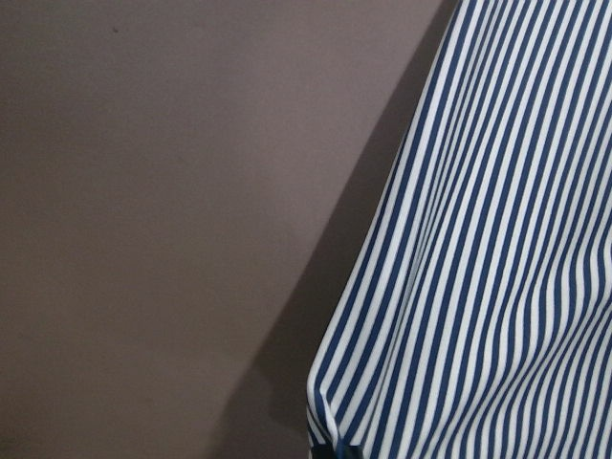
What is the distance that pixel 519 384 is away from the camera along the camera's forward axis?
20.7 cm

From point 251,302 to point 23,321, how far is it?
0.105m

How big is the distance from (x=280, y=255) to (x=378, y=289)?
1.88 inches

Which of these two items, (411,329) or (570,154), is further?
(570,154)

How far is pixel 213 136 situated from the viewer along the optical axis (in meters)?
0.212

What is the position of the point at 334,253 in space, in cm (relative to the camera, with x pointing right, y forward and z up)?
(1.3, 21.0, -1.0)

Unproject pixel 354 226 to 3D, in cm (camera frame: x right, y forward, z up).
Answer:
(2.3, 21.1, 0.3)

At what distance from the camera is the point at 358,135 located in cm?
21.4

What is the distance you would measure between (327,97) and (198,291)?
111 millimetres

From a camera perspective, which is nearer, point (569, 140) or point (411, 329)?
point (411, 329)

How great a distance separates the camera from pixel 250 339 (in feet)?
0.675

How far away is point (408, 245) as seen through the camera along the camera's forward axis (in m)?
0.198

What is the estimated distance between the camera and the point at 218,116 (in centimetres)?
21.3

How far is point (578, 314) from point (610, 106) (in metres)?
0.105

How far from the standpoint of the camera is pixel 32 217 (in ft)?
0.678

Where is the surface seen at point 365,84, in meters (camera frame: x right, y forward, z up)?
(0.029, 0.216, 0.072)

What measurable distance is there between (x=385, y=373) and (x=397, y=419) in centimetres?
2.0

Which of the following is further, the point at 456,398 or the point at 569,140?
the point at 569,140

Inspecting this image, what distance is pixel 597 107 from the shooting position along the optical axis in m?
0.221

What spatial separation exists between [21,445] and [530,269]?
24.9cm

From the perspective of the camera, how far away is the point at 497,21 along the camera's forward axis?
21.7 centimetres
